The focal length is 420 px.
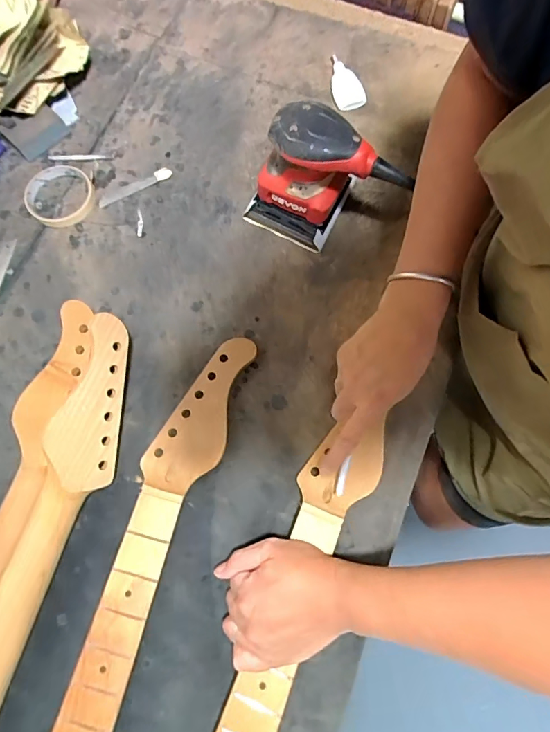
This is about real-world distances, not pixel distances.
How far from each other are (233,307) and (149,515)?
242 millimetres

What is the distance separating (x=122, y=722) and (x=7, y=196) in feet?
1.920

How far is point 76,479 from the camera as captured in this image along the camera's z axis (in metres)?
0.424

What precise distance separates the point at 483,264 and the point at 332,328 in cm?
17.5

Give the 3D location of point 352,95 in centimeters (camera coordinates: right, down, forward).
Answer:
(11.1, -38.6, 57.6)

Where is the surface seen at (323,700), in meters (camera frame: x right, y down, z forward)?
(0.045, 0.307, 0.418)

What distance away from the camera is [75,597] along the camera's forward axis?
1.407ft

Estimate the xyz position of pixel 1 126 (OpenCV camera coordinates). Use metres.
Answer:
(-0.348, -0.306, 0.519)

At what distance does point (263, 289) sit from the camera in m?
0.513

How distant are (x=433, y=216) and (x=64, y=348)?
39.4 cm

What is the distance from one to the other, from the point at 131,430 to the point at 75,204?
29.6 cm

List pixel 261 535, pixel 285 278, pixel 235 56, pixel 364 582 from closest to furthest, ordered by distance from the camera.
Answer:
pixel 364 582 < pixel 261 535 < pixel 285 278 < pixel 235 56

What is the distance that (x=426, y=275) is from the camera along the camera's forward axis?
1.228ft

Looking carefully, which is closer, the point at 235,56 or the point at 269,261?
the point at 269,261

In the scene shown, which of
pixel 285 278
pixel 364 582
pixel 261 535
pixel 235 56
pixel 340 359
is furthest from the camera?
pixel 235 56

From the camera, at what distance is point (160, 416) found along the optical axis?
476mm

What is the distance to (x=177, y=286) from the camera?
1.685 feet

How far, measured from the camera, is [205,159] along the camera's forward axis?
550 mm

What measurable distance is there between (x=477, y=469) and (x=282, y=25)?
2.333 feet

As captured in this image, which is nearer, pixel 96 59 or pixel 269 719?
pixel 269 719

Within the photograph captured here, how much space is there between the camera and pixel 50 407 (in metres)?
0.442

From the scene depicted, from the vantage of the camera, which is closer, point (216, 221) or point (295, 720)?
point (295, 720)

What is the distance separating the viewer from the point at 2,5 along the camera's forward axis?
0.477 m
